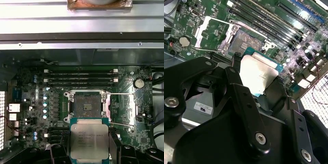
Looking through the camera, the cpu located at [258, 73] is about fifteen centimetres away.
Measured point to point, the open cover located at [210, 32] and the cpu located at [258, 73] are seventeen centimetres apart.
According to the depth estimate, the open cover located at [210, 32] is twenty-six centimetres from the camera.
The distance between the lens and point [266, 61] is fourteen centimetres.
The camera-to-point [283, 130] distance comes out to eight centimetres.
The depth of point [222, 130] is six centimetres.
